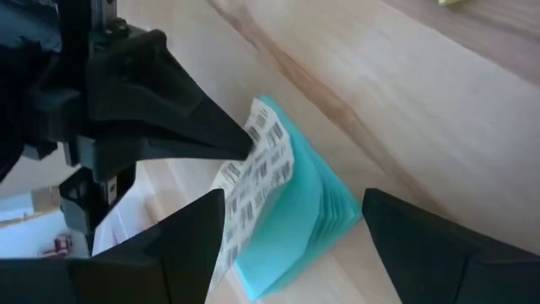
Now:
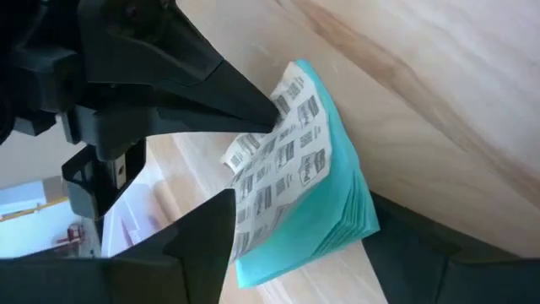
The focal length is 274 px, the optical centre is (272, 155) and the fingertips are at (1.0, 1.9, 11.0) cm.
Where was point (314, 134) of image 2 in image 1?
[280, 152]
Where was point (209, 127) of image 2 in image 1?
[192, 154]
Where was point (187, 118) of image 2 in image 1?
[173, 147]
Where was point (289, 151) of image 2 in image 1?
[263, 170]
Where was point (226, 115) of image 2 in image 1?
[209, 144]
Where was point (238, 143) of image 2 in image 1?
[222, 174]
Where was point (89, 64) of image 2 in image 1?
[91, 104]
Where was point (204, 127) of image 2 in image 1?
[187, 154]
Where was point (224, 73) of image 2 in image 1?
[207, 108]
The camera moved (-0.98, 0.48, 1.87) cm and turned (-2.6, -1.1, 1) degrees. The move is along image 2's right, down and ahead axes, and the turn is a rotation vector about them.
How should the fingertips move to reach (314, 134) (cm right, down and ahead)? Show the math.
Same point in image 1: (280, 152)
Lens distortion: small
Corrected for the turn = (280, 152) rotated by (2.6, 1.1, -1) degrees = (285, 139)
Disparity in x = 285 − 314 = -29 px
Pixels from centre = 285 − 272 = 13 px
Depth = (focal length × move right − pixels from centre × move ahead) ÷ disparity = (274 × (-0.98) − 13 × 1.87) ÷ (-29) = (-268.52 − 24.31) ÷ (-29) = -292.83 ÷ (-29) = 10.1 cm
Right of the camera = (x − centre x) × depth ÷ focal length = (314 − 272) × 10.1 ÷ 274 = 1.5 cm
Down from the camera = (y − centre y) × depth ÷ focal length = (134 − 155) × 10.1 ÷ 274 = -0.8 cm
Offset = (right, down, depth) − fingertips = (1.5, -0.8, 10.1) − (1.0, 1.9, 11.0) = (0.5, -2.7, -0.9) cm
Between the fingers? no
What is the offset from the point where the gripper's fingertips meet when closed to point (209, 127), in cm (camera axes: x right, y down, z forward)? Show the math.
Same point in image 1: (192, 154)
Lens distortion: small, but the point shifts too little to triangulate reliably
Estimated depth ≈ 12.3 cm
Right of the camera = (x − centre x) × depth ÷ focal length = (209 − 272) × 12.3 ÷ 274 = -2.8 cm
Down from the camera = (y − centre y) × depth ÷ focal length = (127 − 155) × 12.3 ÷ 274 = -1.3 cm
Offset = (right, down, depth) − fingertips = (-2.8, -1.3, 12.3) − (1.0, 1.9, 11.0) = (-3.8, -3.2, 1.3) cm
Between the fingers? no
